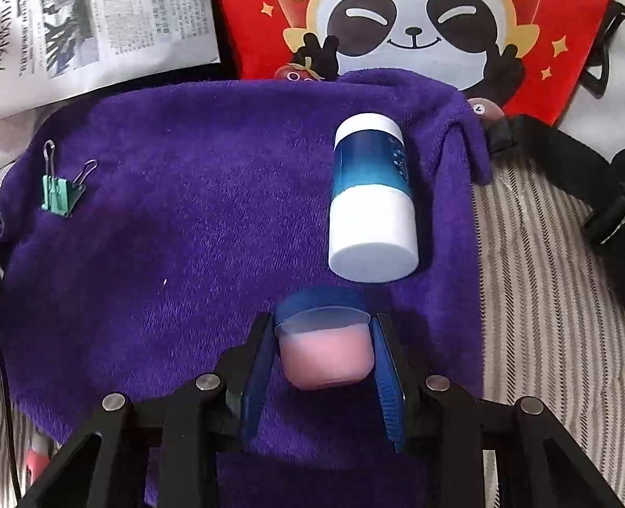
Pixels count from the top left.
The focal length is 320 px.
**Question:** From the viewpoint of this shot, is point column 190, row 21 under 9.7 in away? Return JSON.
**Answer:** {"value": true}

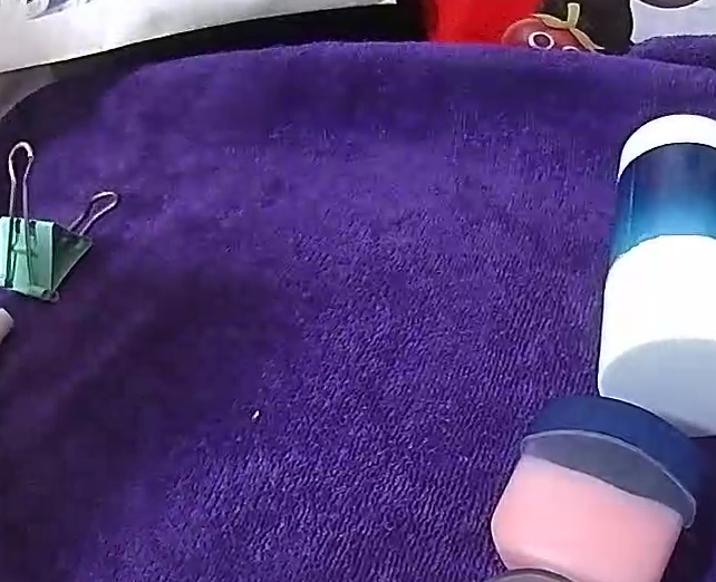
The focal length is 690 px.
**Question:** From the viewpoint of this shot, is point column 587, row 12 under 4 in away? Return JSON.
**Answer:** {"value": false}

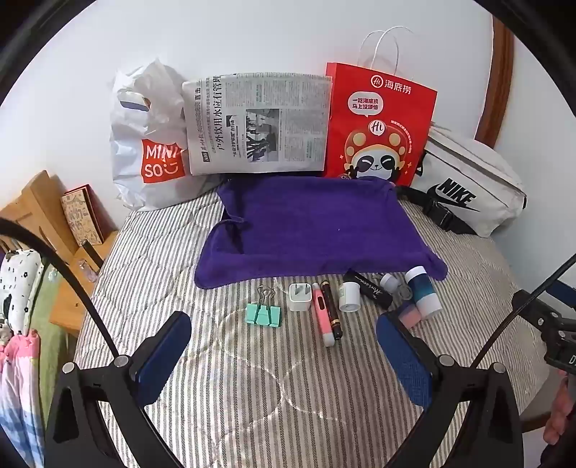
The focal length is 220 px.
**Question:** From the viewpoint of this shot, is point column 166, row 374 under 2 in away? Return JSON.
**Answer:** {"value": false}

